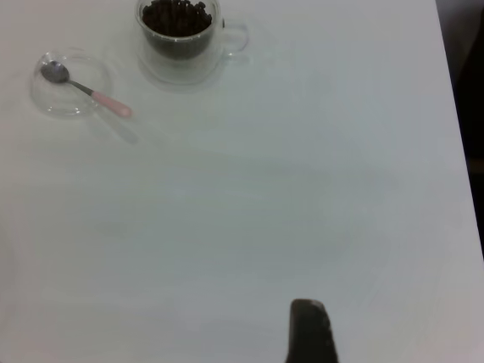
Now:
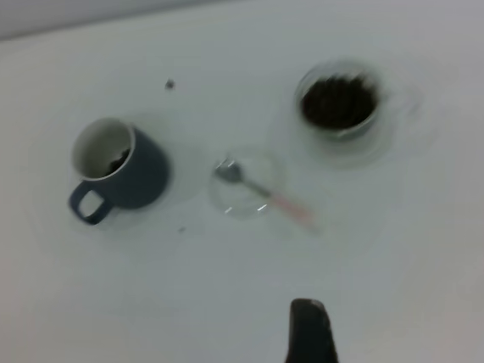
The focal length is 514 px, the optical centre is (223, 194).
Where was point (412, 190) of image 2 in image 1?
[231, 117]
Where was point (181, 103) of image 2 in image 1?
[14, 2]
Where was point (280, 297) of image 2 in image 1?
[87, 194]
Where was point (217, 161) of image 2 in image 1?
[42, 61]
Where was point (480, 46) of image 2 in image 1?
[304, 16]
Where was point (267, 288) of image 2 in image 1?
[74, 185]
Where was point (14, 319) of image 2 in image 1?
out of view
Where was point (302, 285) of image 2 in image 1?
[111, 185]
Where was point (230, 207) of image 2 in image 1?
[48, 105]
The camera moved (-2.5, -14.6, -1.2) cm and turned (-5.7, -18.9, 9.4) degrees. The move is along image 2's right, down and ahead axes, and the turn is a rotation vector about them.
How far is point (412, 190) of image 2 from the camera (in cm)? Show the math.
Same point in image 1: (231, 117)
Lens distortion: small
Corrected for the turn = (231, 117) rotated by (5.7, 18.9, -9.4) degrees = (391, 42)
Parallax in y = 42 - 190 = -148 px
Pixels from centre = 42 - 194 = -152 px
Depth = (focal length * move down - pixels from centre * move ahead) / parallax = (514 * (-14.6) - (-152) * (-1.2)) / (-148) = (-7504.4 - 182.4) / (-148) = -7686.8 / (-148) = 51.9 cm
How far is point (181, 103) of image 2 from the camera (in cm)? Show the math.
Same point in image 1: (14, 2)
Lens distortion: small
Corrected for the turn = (14, 2) rotated by (5.7, 18.9, -9.4) degrees = (159, -18)
Parallax in y = -18 - 103 = -121 px
Pixels from centre = -18 - 194 = -212 px
Depth = (focal length * move down - pixels from centre * move ahead) / parallax = (514 * (-14.6) - (-212) * (-1.2)) / (-121) = (-7504.4 - 254.4) / (-121) = -7758.8 / (-121) = 64.1 cm
